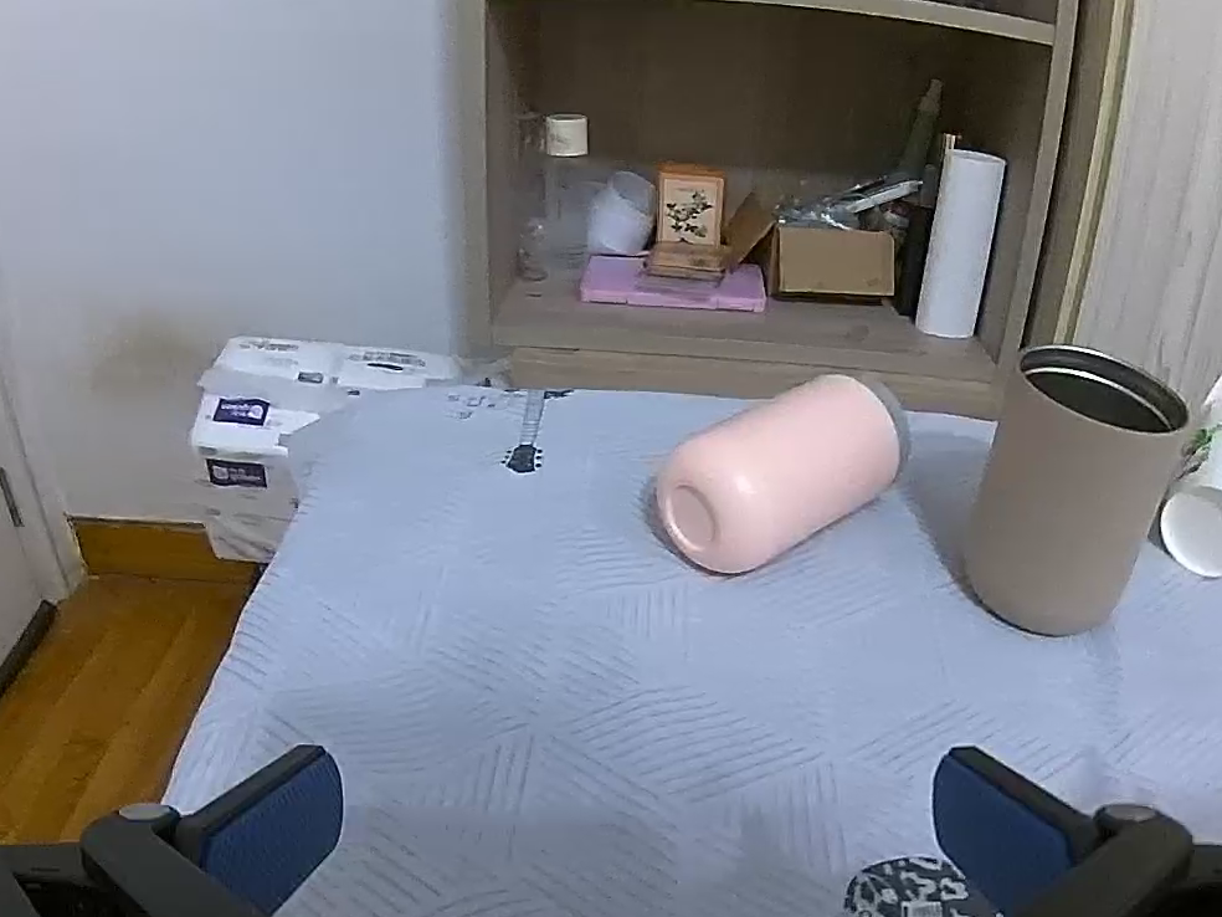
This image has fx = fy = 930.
(1) which way does the pink cup near (771, 475) need to move to get to the taupe cup near (1088, 435)? left or right?
A: right
B: left
Solution: A
(2) Is the pink cup near (771, 475) too wide relative to a 10 centimeters gripper opening?
A: Yes
B: No
Solution: B
